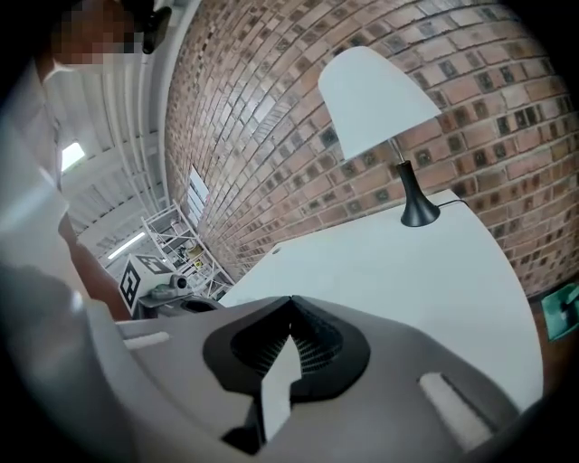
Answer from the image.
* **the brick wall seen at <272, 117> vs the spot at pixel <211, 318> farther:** the brick wall seen at <272, 117>
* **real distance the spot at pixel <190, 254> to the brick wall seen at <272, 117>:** 227.7 centimeters
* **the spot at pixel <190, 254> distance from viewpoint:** 189.3 centimeters
